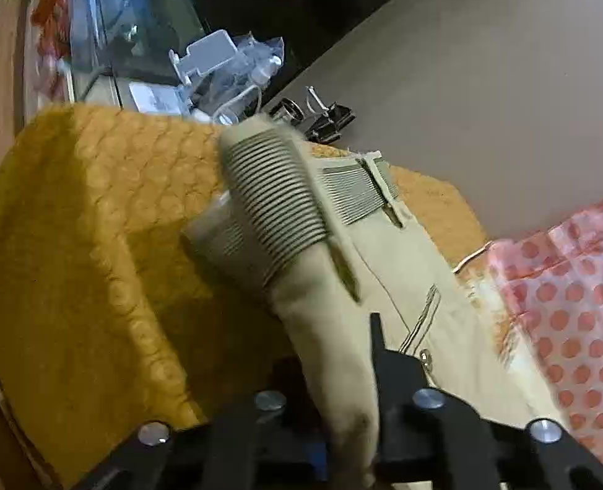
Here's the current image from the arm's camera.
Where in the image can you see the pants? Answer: (x=340, y=355)
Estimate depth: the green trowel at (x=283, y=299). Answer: green trowel not found
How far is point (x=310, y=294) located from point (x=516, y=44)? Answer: about 69.2 cm
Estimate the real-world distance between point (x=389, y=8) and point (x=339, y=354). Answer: about 78.1 cm
